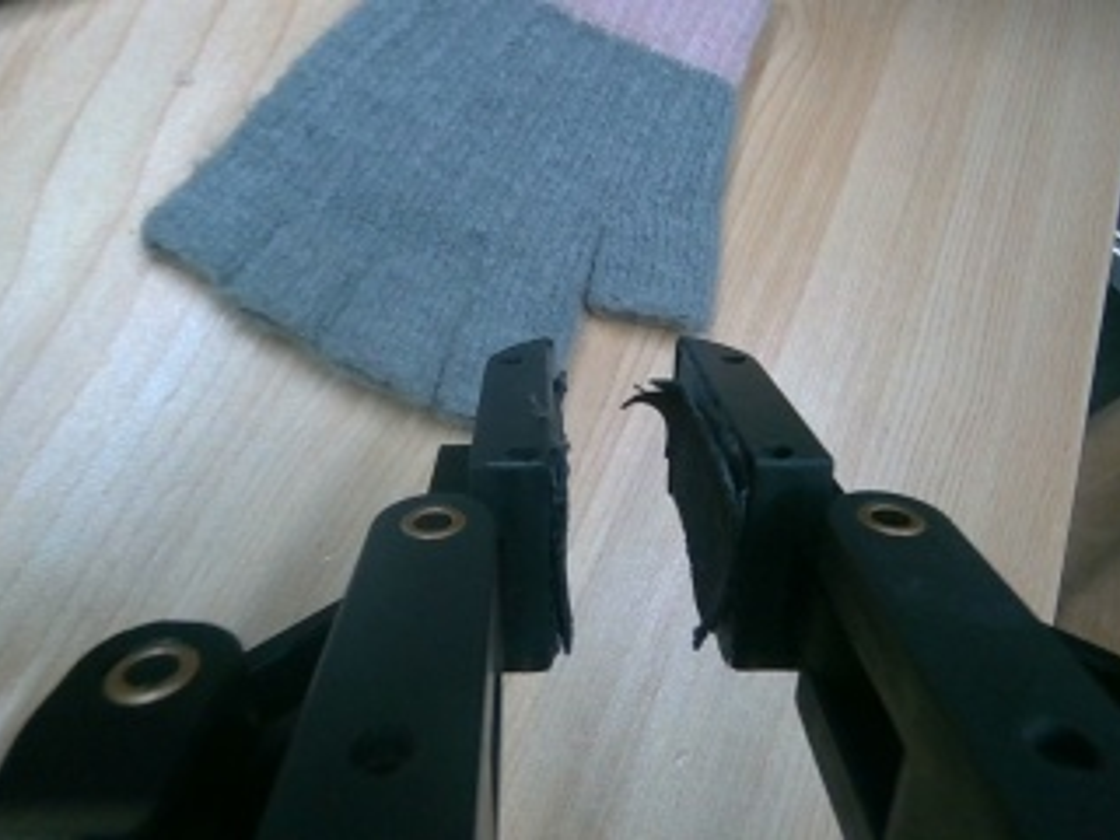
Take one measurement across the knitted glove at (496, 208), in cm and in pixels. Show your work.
True size ≈ 12.7 cm
Opposite edges: (159, 208), (715, 208)
Apparent size = 715 - 159 = 556 px
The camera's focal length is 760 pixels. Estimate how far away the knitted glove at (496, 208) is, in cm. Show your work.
Distance = focal length * true size / apparent size = 760 * 12.7 / 556 = 17.4 cm
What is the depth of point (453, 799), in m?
0.05
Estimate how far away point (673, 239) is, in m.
0.18
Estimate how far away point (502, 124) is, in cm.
18.5
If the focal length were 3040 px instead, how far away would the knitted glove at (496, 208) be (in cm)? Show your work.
Distance = focal length * true size / apparent size = 3040 * 12.7 / 556 = 69.4 cm
